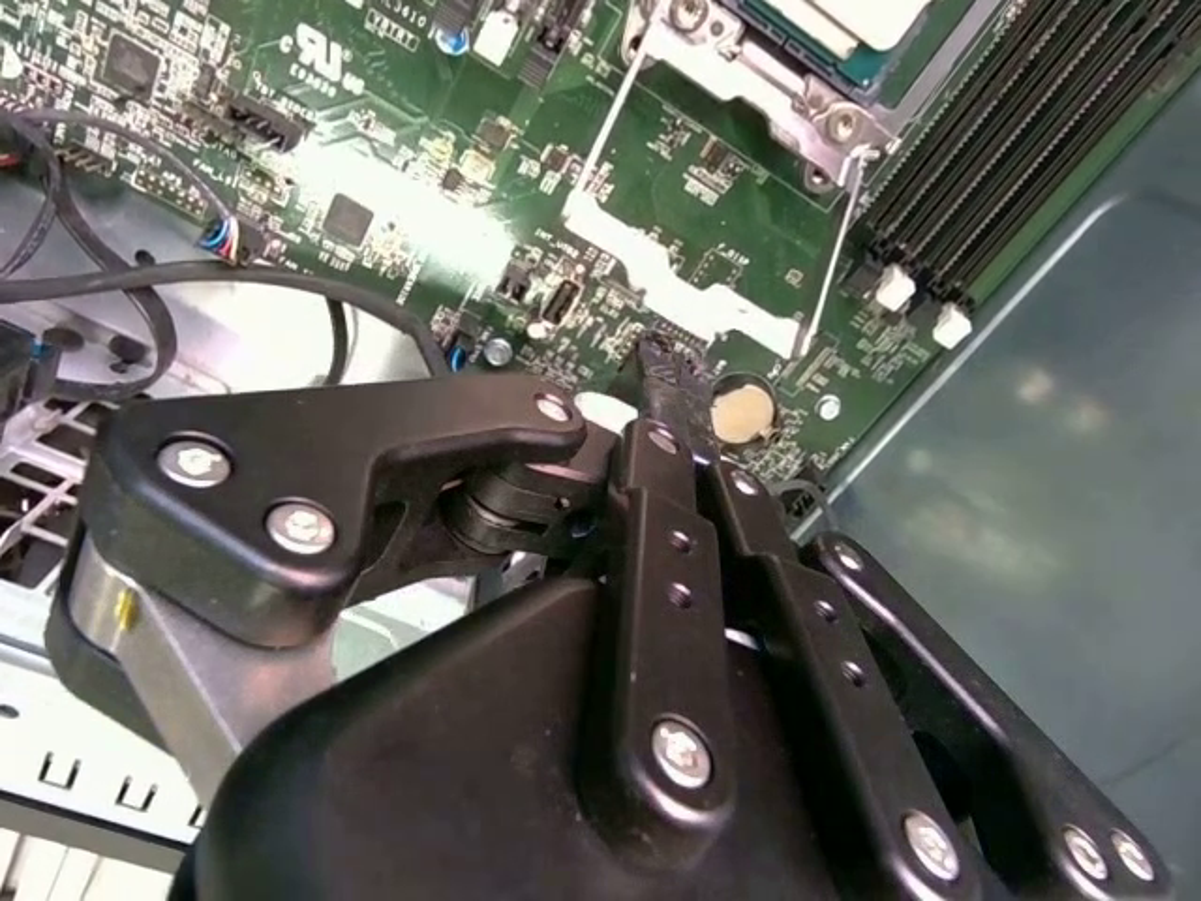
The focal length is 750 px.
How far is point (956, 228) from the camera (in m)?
0.195
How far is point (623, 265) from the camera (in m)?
0.204
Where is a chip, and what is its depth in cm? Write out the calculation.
Location: (132, 66)
Endpoints: (123, 95), (138, 43)
Span in pixels = sqrt((138 - 123)^2 + (95 - 43)^2) = 54 px
Real span: about 1.3 cm
Distance = focal length * real span / span in pixels = 750 * 1.3 / 54 = 18.1 cm
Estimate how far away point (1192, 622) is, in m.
0.129
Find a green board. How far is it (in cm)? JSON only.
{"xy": [406, 113], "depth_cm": 18.3}
